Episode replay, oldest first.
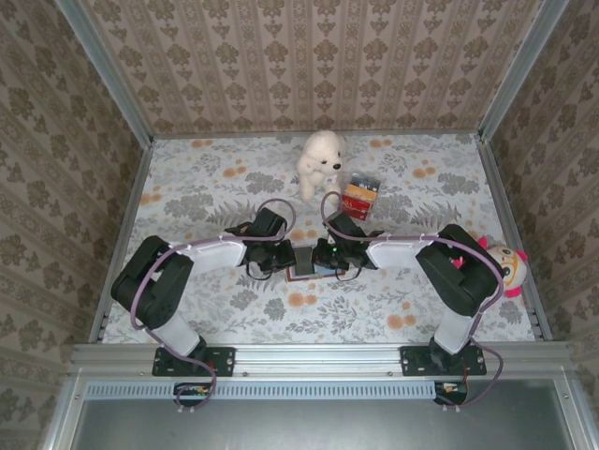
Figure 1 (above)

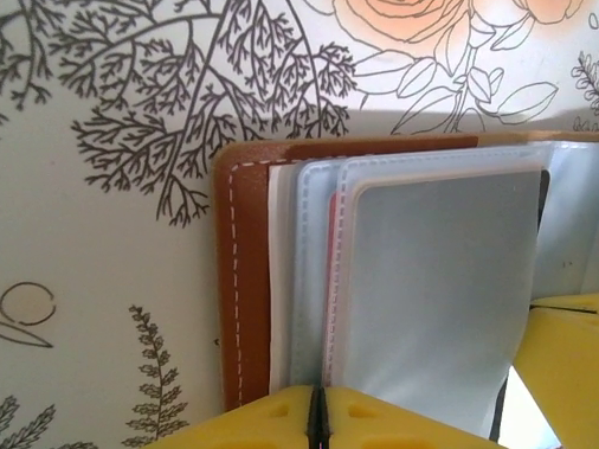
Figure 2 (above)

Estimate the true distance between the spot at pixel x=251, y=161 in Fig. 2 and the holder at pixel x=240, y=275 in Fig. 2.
2.0 cm
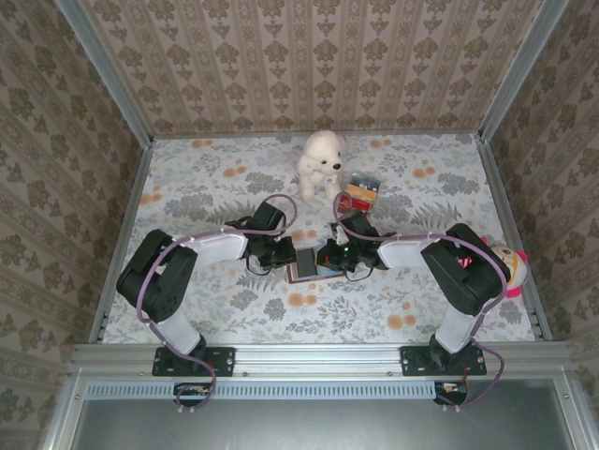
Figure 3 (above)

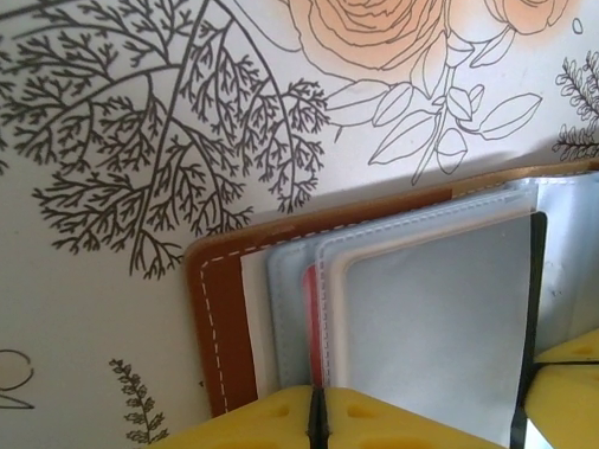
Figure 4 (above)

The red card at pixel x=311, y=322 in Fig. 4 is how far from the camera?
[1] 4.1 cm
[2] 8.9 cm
[2] 8.9 cm
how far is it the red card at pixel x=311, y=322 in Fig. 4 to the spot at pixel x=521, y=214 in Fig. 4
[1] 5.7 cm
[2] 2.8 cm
[1] 5.7 cm
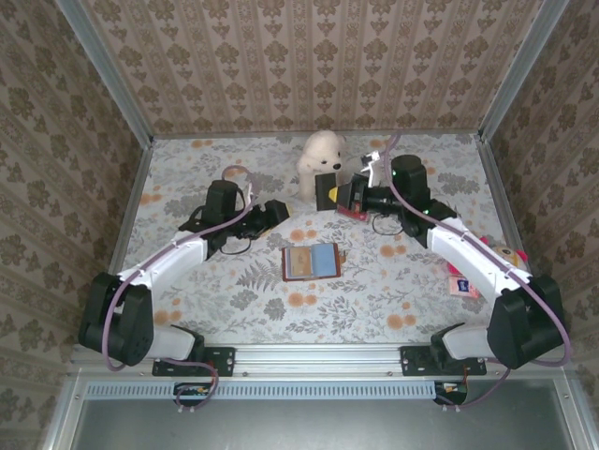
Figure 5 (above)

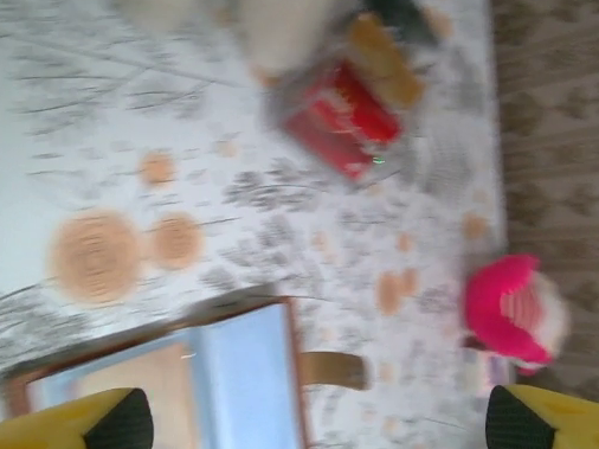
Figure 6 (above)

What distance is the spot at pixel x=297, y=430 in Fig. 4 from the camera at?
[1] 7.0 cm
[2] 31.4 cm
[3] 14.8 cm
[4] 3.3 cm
[1] 7.0 cm
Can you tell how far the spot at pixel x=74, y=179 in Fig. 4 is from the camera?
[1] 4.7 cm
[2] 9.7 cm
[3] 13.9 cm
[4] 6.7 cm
[4] 6.7 cm
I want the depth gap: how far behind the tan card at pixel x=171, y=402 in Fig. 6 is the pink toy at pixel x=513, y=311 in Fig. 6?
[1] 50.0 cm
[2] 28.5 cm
[2] 28.5 cm
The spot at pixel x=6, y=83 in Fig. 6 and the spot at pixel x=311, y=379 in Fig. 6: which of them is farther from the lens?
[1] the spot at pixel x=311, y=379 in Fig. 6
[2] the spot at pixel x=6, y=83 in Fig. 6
[1] the spot at pixel x=311, y=379 in Fig. 6
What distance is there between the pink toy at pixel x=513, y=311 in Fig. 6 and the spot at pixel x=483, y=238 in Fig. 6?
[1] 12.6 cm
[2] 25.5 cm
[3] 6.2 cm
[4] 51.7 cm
[1] 12.6 cm
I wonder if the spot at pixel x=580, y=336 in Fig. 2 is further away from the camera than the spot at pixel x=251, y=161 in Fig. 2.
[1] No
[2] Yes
[2] Yes
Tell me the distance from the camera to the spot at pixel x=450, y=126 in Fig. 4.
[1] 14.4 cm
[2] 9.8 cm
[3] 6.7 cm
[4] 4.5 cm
[2] 9.8 cm
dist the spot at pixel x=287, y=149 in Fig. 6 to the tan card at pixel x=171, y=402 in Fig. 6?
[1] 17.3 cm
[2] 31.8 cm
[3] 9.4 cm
[1] 17.3 cm
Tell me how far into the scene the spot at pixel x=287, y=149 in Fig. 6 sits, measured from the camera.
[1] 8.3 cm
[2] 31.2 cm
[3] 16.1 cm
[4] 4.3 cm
[2] 31.2 cm
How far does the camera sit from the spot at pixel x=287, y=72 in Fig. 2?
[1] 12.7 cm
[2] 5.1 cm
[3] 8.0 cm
[3] 8.0 cm
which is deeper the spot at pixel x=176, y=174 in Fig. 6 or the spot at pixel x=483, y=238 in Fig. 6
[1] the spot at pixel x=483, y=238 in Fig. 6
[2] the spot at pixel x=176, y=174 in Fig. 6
[1] the spot at pixel x=483, y=238 in Fig. 6
